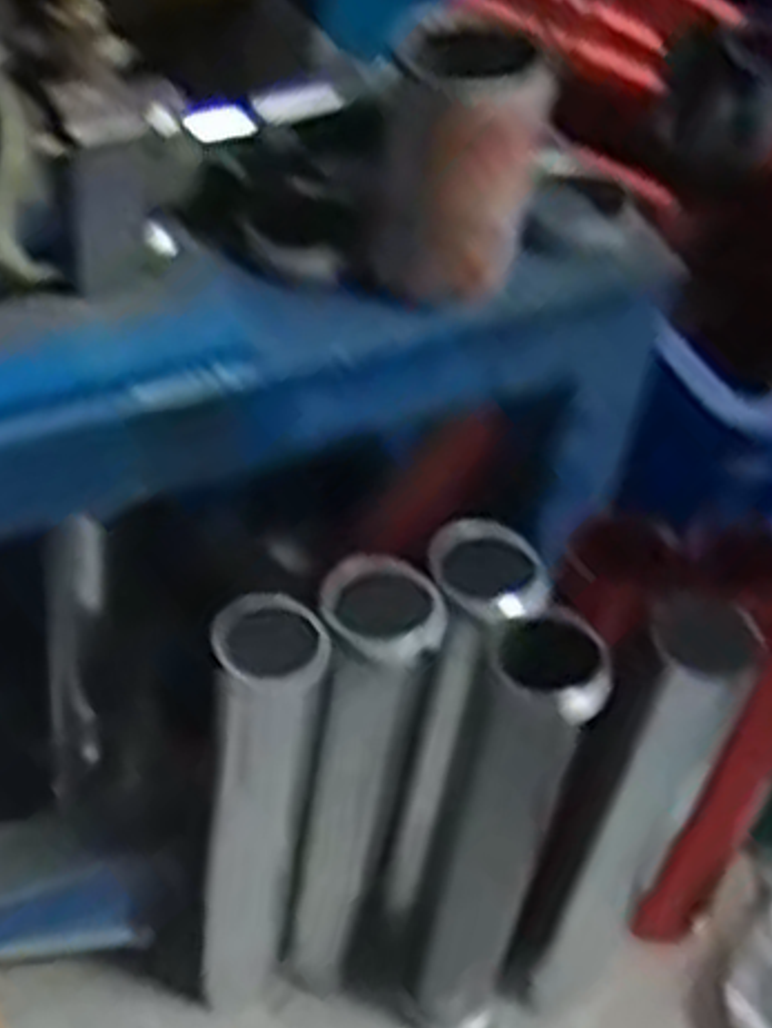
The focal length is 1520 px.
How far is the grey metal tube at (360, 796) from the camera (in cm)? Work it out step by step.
Opposite edges: (374, 554), (335, 986)
True size ≈ 24.6 cm
Size in pixels = √((374 − 335)² + (986 − 554)²) = 434 px
Depth = focal length × true size / size in pixels = 1520 × 24.6 / 434 = 86.2 cm
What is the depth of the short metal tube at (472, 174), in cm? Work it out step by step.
Opposite edges: (476, 15), (428, 304)
True size ≈ 12.3 cm
Size in pixels = √((476 − 428)² + (304 − 15)²) = 293 px
Depth = focal length × true size / size in pixels = 1520 × 12.3 / 293 = 63.8 cm
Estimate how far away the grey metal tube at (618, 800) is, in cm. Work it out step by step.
Opposite edges: (721, 599), (520, 999)
True size ≈ 25.4 cm
Size in pixels = √((721 − 520)² + (999 − 599)²) = 448 px
Depth = focal length × true size / size in pixels = 1520 × 25.4 / 448 = 86.2 cm
